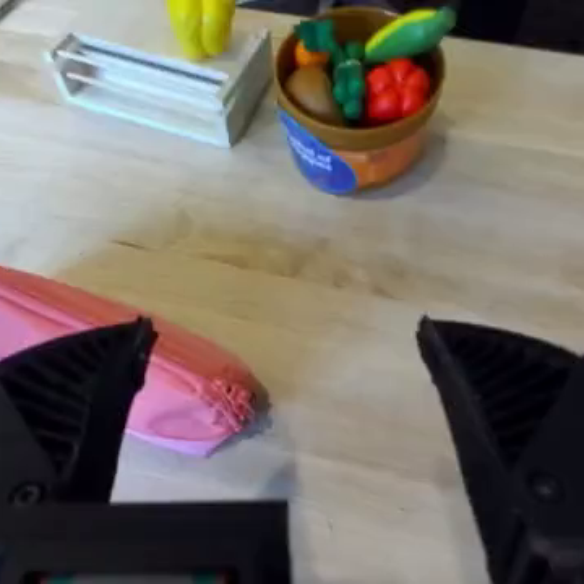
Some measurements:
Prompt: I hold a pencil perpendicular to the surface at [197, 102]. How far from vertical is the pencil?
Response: 75 deg.

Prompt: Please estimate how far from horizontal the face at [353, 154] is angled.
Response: 84 deg.

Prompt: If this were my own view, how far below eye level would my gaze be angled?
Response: 64 deg.

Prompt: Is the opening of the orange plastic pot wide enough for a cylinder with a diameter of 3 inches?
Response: Yes.

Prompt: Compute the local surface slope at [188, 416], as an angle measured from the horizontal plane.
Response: 72 deg.

